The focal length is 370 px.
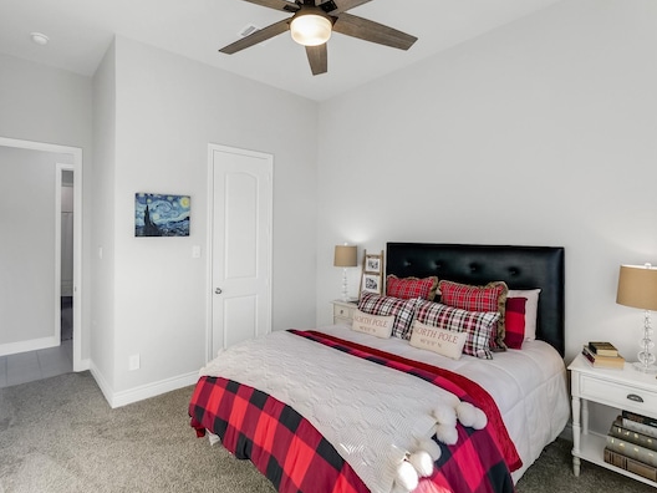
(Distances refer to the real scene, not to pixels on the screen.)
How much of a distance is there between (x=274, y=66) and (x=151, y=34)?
43.9 inches

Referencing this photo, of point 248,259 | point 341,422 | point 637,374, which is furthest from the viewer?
point 248,259

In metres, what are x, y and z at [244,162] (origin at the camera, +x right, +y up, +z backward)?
(-0.88, 0.87, -3.78)

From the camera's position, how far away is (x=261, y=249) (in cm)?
398

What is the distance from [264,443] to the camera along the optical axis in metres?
1.77

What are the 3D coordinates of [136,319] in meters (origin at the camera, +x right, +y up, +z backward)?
(-1.65, -0.62, -3.08)

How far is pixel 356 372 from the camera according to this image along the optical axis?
6.35ft

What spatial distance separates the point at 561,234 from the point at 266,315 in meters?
2.81

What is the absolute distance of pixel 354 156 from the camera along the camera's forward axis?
4134mm

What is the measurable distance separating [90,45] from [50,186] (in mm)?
2122

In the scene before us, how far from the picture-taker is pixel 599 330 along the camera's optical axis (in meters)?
2.59

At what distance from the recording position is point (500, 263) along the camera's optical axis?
9.56 ft

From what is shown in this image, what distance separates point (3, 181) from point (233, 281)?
295 centimetres

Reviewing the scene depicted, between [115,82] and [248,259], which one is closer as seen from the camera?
[115,82]

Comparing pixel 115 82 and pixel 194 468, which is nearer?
pixel 194 468

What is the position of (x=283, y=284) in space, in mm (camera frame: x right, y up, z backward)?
(-529, -430, -4215)

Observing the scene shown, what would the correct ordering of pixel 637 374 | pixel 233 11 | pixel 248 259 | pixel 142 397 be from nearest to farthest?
pixel 637 374 < pixel 233 11 < pixel 142 397 < pixel 248 259

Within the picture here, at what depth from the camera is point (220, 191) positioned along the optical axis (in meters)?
3.61

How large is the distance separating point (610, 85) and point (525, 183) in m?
0.77

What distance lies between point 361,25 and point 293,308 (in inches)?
120

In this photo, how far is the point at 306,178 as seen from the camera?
442 centimetres

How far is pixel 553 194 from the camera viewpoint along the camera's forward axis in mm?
2766

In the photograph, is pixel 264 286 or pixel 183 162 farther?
pixel 264 286
